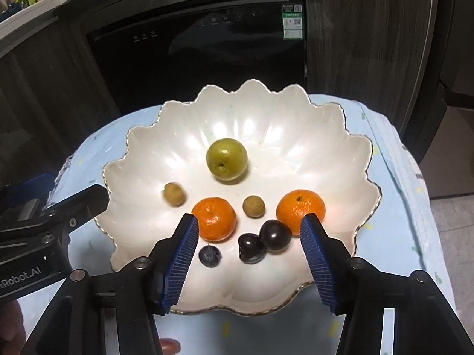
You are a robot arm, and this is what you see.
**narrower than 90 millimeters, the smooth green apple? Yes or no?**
yes

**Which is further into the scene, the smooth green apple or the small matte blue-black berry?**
The smooth green apple, I'd say.

